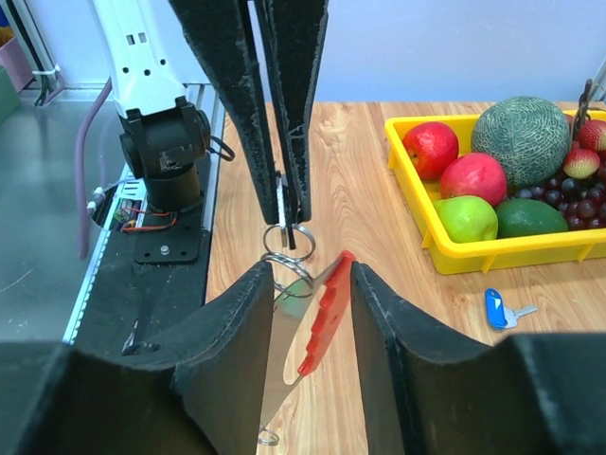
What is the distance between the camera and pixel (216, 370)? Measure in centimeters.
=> 6.6 centimeters
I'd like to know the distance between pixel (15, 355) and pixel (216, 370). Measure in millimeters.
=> 35 millimeters
